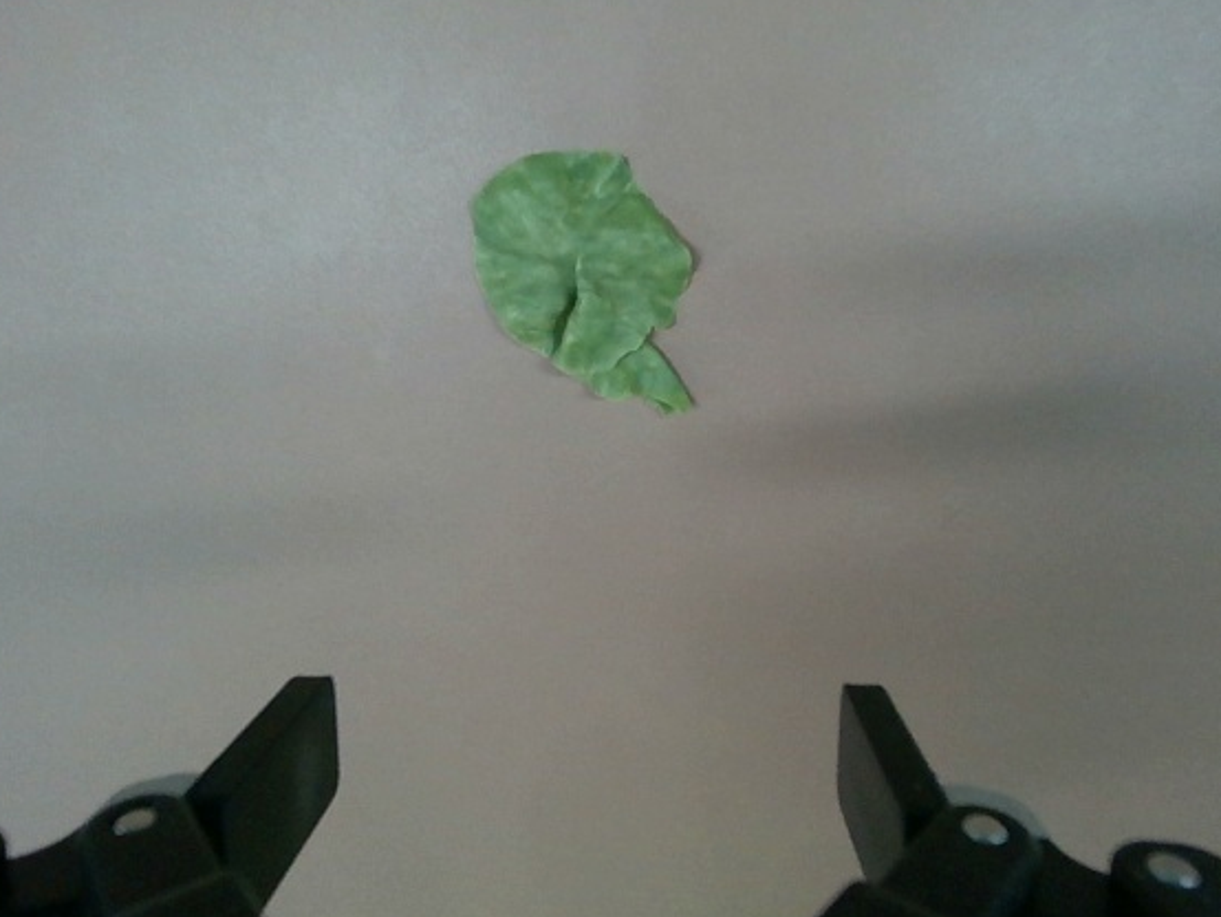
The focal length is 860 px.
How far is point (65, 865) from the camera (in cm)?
10.3
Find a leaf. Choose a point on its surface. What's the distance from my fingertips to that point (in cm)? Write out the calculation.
Where the fingertips would meet: at (590, 727), depth ≈ 16.4 cm
Leaf: at (580, 261), depth ≈ 41.7 cm
Ahead = object depth - fingertip depth = 41.7 - 16.4 = 25.3 cm
Right of the fingertips ≈ -2.0 cm
Down from the fingertips ≈ -13.2 cm
Distance = √(ahead² + right² + down²) = √(25.3² + (-2.0)² + (-13.2)²) = 28.6 cm
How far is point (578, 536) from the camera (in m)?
0.464
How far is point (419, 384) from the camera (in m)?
0.450
